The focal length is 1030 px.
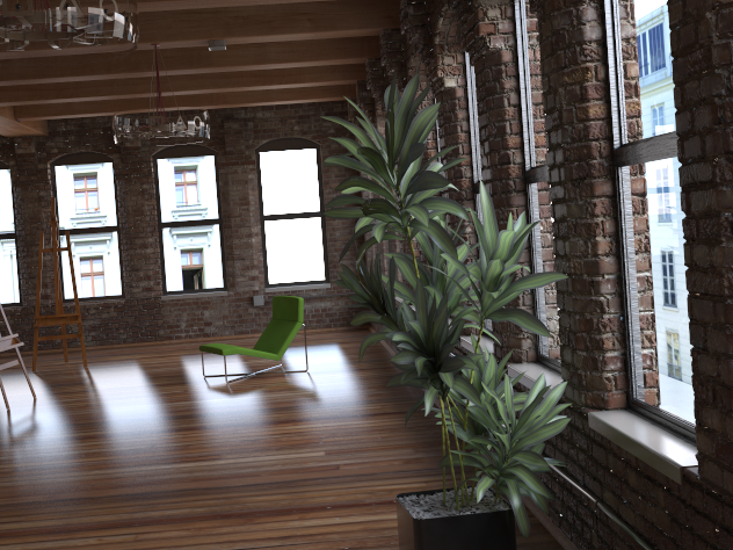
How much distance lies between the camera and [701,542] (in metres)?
3.12

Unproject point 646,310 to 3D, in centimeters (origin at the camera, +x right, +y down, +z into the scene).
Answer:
(106, 13, 392)

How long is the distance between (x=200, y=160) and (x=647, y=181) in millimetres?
11660

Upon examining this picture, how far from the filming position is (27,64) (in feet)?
14.8

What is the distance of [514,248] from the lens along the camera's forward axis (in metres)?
4.01

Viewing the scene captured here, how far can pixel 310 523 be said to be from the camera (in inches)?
208

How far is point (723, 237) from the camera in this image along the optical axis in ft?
9.18

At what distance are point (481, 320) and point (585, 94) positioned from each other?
995 mm

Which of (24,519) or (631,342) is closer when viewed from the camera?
(631,342)

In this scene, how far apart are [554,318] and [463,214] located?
1.43m

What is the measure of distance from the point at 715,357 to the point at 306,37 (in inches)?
251

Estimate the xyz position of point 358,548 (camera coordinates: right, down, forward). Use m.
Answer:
(-0.04, 1.27, 4.83)

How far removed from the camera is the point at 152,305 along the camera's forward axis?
14698 mm

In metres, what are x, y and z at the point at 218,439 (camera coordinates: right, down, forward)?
(-1.09, 1.21, 7.59)

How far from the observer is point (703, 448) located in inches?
120

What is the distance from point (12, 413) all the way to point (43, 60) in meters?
5.64

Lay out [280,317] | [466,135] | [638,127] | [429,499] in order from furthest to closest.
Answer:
[280,317]
[466,135]
[429,499]
[638,127]

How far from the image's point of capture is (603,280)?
13.6 ft

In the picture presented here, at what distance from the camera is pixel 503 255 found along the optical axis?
3944 mm

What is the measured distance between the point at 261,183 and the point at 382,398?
6717 mm

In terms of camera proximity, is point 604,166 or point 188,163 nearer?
point 604,166

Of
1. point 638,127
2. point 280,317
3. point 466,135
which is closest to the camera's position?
point 638,127

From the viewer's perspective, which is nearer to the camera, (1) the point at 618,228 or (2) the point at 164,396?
(1) the point at 618,228
